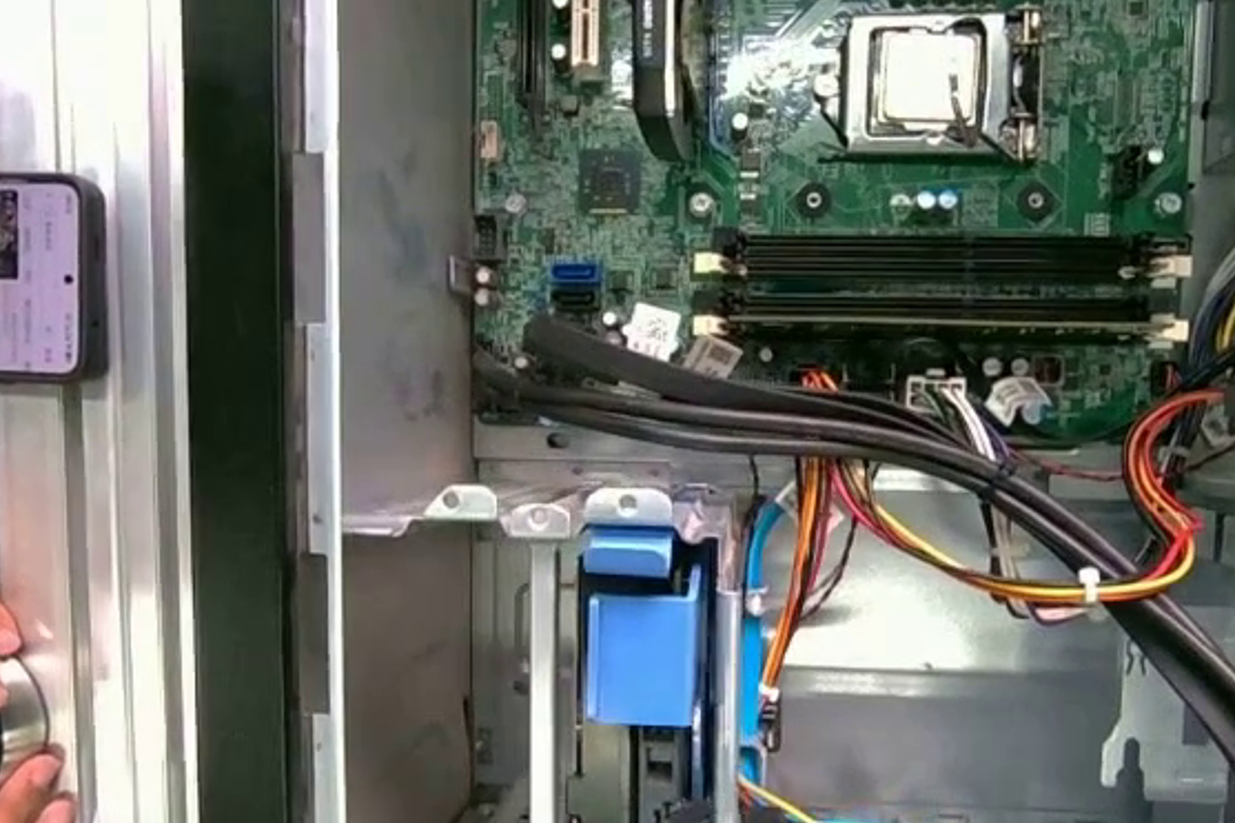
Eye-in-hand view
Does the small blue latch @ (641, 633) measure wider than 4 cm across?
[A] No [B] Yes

[A]

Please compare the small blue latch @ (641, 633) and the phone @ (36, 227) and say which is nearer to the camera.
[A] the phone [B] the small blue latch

[B]

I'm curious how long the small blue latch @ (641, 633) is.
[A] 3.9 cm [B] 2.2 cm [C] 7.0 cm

[A]

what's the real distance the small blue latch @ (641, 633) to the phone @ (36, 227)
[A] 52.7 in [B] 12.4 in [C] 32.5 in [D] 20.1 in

[B]

